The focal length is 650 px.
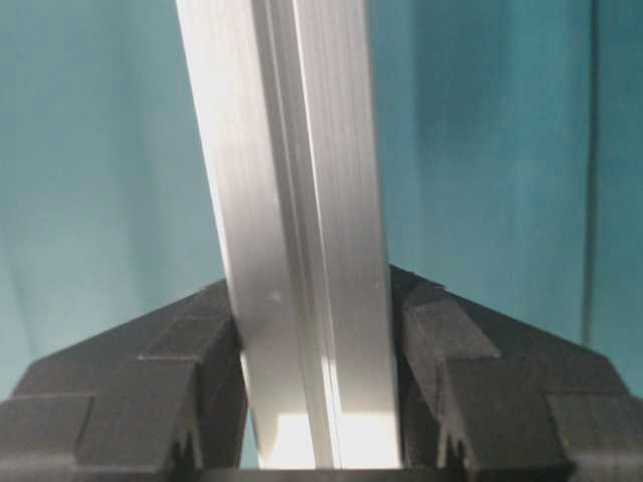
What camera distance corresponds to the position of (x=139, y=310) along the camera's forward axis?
37.5 centimetres

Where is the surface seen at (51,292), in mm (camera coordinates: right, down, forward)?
(-149, 24, 366)

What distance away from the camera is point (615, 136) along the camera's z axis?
343 millimetres

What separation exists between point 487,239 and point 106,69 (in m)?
0.222

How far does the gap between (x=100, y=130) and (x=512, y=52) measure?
0.711ft

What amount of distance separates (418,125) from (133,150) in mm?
152

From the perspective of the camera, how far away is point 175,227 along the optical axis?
14.29 inches

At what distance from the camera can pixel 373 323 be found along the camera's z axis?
117 mm

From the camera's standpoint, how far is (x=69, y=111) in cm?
33.8

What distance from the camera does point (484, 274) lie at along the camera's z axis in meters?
0.370

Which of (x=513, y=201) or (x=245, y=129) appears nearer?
(x=245, y=129)

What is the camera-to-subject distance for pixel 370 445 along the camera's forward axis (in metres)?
0.125

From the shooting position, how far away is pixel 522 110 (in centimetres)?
34.1

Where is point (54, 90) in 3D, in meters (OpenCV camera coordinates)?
(-0.134, -0.082, 0.334)

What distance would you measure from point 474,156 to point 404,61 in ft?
0.206

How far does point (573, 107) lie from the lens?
0.339m

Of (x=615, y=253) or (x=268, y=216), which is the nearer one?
(x=268, y=216)

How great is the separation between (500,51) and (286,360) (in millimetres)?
264

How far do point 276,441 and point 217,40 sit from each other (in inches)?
2.89

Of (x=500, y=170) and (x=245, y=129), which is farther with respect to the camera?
(x=500, y=170)

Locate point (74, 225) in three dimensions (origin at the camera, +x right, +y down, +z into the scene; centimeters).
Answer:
(-13.3, -1.4, 35.7)
